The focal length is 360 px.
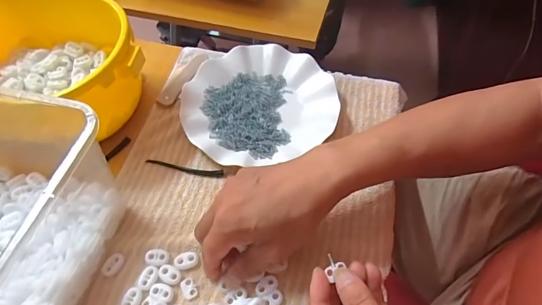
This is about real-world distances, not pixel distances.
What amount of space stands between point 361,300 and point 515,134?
0.206 metres

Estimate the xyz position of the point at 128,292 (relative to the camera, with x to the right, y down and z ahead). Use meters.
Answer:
(-0.129, 0.127, 0.324)

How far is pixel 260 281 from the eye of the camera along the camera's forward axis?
327 millimetres

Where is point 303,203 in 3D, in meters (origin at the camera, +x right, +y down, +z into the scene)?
(0.026, 0.040, 0.280)

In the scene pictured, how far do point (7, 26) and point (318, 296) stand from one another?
1.642ft

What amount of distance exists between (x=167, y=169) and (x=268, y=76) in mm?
175

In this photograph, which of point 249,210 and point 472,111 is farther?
point 472,111

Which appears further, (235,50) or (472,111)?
(235,50)

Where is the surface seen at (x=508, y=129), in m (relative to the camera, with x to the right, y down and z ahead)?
(0.210, -0.020, 0.315)

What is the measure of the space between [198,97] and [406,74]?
42.24 inches

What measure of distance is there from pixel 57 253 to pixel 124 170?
0.363 ft

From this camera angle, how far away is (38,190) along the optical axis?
1.164 feet

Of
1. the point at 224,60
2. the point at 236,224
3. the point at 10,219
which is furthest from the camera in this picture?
the point at 224,60

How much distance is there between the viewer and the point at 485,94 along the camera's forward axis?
1.119ft

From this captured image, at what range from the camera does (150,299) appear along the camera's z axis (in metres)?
0.321

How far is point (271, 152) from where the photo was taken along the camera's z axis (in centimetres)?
39.2

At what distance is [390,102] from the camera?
0.452m

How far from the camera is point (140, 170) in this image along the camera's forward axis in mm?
401

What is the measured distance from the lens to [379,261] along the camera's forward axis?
1.109ft

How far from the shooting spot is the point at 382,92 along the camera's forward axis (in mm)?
459

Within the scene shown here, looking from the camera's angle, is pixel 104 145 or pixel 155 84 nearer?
pixel 104 145

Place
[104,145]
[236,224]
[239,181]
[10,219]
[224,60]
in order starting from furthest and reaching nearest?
[224,60] → [104,145] → [10,219] → [239,181] → [236,224]

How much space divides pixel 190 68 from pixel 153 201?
0.616 feet
